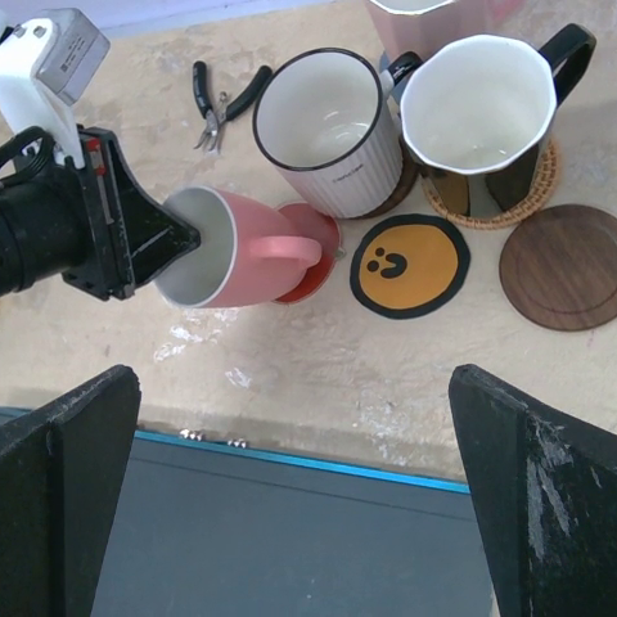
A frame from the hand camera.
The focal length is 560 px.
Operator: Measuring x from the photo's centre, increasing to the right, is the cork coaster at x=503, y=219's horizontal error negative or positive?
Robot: positive
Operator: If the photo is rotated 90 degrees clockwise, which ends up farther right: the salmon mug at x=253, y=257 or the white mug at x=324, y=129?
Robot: the white mug
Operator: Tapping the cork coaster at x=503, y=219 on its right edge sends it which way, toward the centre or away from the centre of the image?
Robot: toward the centre
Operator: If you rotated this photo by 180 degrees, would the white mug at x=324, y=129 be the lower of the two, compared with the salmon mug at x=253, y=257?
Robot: yes
